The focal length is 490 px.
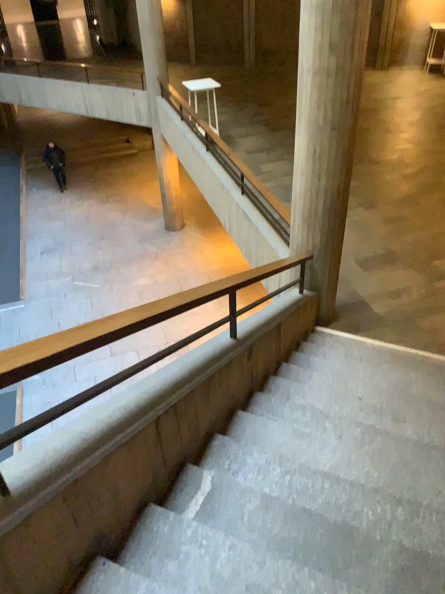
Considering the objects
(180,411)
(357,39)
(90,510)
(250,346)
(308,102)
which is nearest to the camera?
(90,510)

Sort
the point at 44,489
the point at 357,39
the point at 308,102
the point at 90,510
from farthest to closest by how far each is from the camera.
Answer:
the point at 308,102 → the point at 357,39 → the point at 90,510 → the point at 44,489

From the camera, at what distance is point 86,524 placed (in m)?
1.69

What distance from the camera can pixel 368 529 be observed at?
7.11 ft

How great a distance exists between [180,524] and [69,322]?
0.97 m

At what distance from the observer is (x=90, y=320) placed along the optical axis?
1.70 metres

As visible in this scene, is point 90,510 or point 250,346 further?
point 250,346

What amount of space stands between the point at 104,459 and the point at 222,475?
844 millimetres

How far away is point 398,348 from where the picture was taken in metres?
4.79

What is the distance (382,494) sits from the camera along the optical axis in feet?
7.99

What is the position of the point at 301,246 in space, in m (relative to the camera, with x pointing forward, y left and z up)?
(4.76, -0.77, 0.43)

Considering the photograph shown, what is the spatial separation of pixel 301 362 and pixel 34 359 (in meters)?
3.04

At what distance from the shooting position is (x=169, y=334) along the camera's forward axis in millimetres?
2244

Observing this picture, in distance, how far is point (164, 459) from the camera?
87.9 inches

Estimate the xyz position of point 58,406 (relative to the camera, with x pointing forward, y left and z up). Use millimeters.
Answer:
(1644, 547, -385)

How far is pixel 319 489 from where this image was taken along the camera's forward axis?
239 centimetres

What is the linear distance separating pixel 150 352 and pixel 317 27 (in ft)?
9.73

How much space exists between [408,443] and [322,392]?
28.8 inches

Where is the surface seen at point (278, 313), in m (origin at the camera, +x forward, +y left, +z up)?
(3.88, -0.45, -0.18)

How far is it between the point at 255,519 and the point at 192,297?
1027 millimetres

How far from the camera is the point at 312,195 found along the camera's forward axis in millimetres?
4555

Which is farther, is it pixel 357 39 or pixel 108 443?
pixel 357 39
